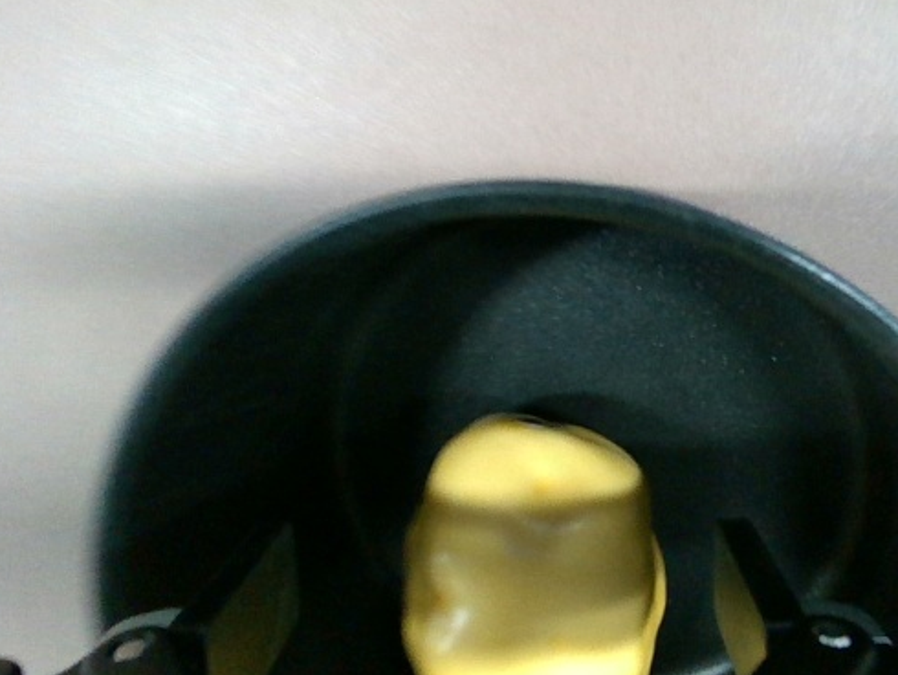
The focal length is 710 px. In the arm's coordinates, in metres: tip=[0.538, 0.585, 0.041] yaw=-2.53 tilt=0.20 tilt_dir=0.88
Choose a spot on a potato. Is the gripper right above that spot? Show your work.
Potato: pixel (536, 584)
Where the gripper would land: (505, 532)
Error right in the picture ~ 0.010 m
Error up in the picture ~ -0.003 m
Picture right, in the arm's axes = (cos(yaw), sin(yaw)) = (cos(-2.53), sin(-2.53)) = (-0.819, -0.574)
Picture up, in the arm's axes = (-sin(yaw), cos(yaw)) = (0.574, -0.819)
Move = error right * picture right + error up * picture up = 0.010 * (-0.819, -0.574) + (-0.003) * (0.574, -0.819) = (-0.010, -0.003) m
Goal = tip + move = (0.538, 0.585) + (-0.010, -0.003) = (0.528, 0.582) m
Length of the move = sqrt((-0.010)**2 + (-0.003)**2) = 0.010 m
Lined up (within 0.02 m)? 0.010 < 0.02, so yes
